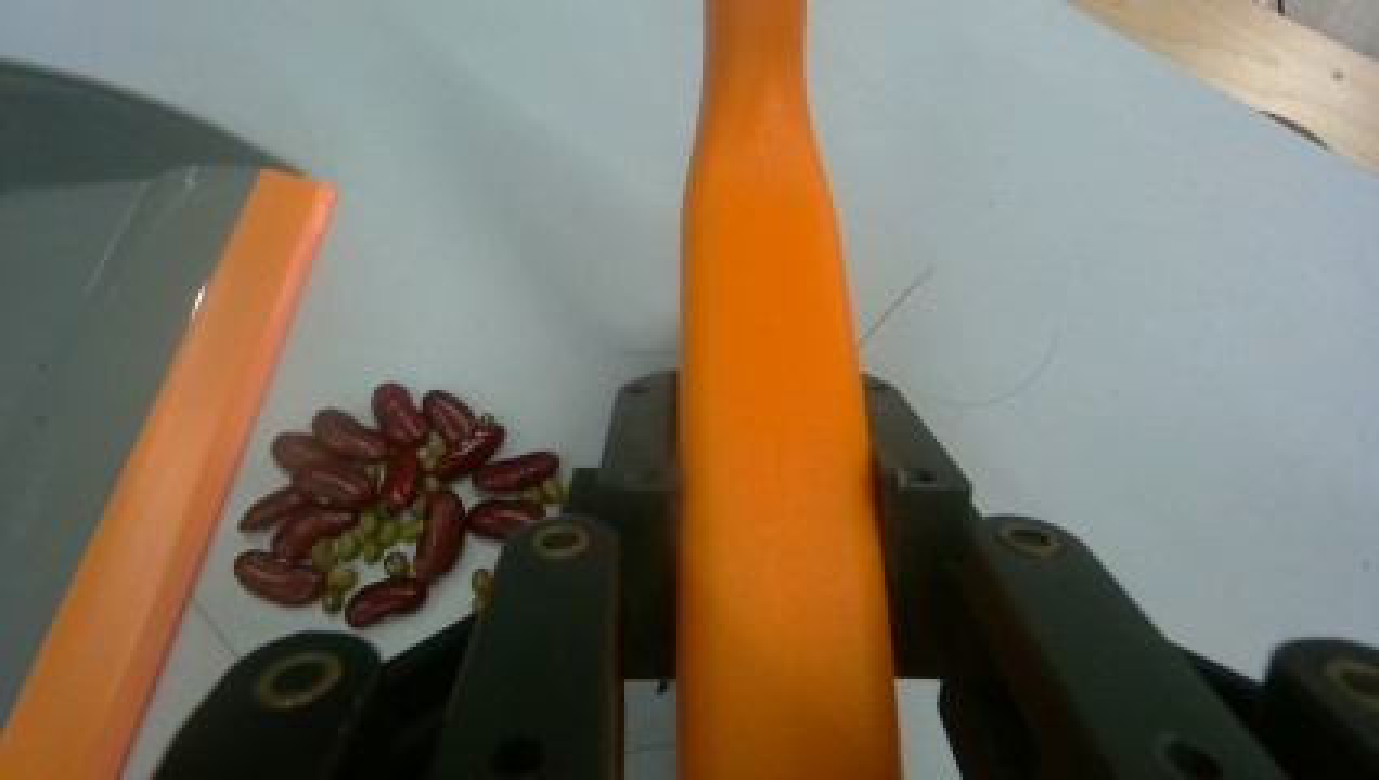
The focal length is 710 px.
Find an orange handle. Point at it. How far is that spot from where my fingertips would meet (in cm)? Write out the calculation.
Where the fingertips would meet: at (744, 430), depth: about 11.2 cm
Orange handle: at (788, 674), depth: about 7.1 cm
Ahead = object depth - fingertip depth = 7.1 - 11.2 = -4.1 cm
Right of the fingertips: about 0.1 cm
Down from the fingertips: about 2.2 cm
Straight-line distance = sqrt(ahead^2 + right^2 + down^2) = sqrt((-4.1)^2 + 0.1^2 + 2.2^2) = 4.7 cm
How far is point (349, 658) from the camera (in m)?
0.059
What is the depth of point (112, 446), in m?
0.144
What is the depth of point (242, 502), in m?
0.141
